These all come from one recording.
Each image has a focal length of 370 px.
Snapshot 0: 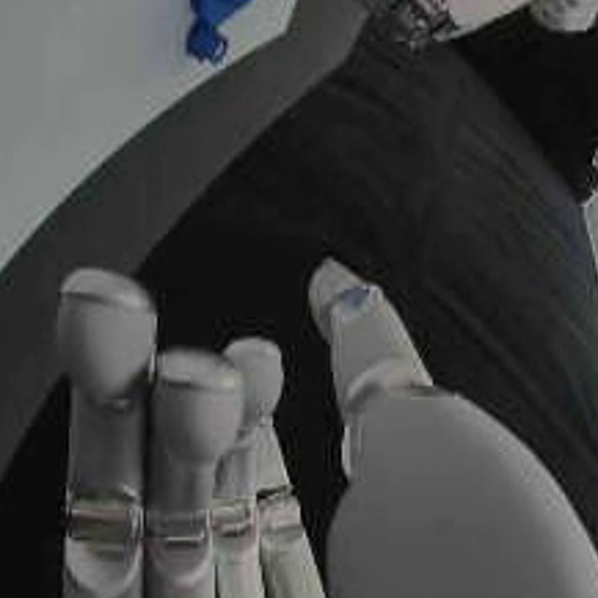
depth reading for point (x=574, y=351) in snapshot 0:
126.1cm
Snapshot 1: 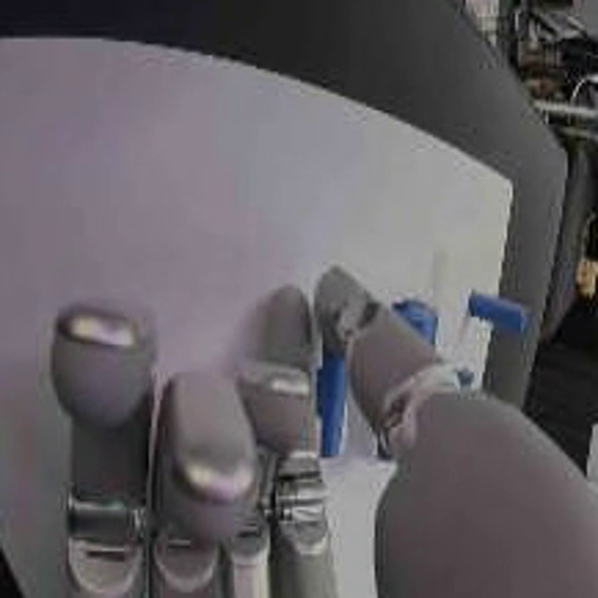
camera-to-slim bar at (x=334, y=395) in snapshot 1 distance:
14.2cm
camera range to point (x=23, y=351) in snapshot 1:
7.7cm
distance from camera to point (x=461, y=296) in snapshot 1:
24.8cm
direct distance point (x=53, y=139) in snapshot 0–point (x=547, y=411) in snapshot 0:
129.3cm
